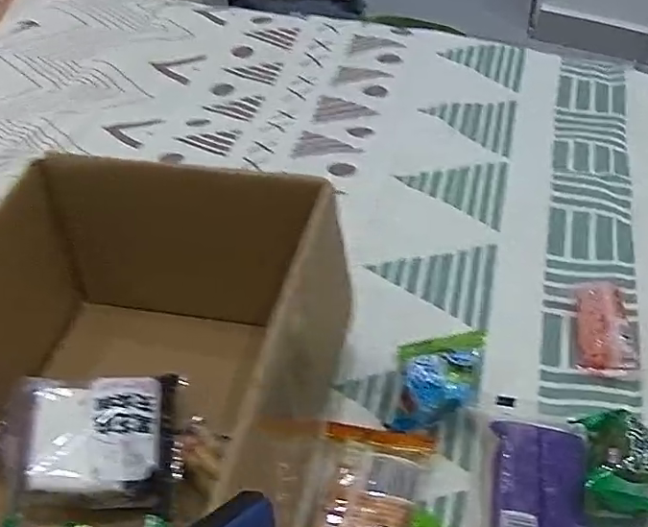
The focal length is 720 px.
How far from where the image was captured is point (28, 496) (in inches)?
10.04

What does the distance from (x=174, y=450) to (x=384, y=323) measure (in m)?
0.14

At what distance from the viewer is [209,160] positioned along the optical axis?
0.48 meters

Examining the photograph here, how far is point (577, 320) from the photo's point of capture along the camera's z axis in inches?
14.49

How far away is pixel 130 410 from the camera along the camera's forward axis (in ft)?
0.89

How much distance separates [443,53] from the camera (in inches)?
21.95

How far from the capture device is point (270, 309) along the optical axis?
34.3 cm

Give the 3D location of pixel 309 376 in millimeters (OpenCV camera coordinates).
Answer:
(-6, 43, 270)

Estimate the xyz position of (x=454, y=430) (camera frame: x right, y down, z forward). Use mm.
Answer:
(59, 77, 319)

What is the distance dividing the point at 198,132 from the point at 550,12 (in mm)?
1183

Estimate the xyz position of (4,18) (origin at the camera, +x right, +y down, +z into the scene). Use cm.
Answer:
(-32.7, -24.2, 63.0)

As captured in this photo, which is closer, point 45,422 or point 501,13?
point 45,422

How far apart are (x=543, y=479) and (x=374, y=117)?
0.30 meters

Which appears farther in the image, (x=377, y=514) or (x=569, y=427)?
(x=569, y=427)

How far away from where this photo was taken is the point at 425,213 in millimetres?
427

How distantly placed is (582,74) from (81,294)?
411 millimetres

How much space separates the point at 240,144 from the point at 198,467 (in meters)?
0.26

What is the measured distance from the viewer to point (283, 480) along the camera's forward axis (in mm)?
243

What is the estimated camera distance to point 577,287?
0.38 m

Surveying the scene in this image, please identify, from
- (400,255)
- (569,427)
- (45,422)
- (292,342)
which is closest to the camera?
(292,342)

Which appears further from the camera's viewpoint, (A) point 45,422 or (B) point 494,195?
(B) point 494,195

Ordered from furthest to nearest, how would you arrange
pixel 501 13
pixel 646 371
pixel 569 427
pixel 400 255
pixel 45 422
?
pixel 501 13 → pixel 400 255 → pixel 646 371 → pixel 569 427 → pixel 45 422

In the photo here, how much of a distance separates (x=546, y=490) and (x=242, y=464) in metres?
0.14
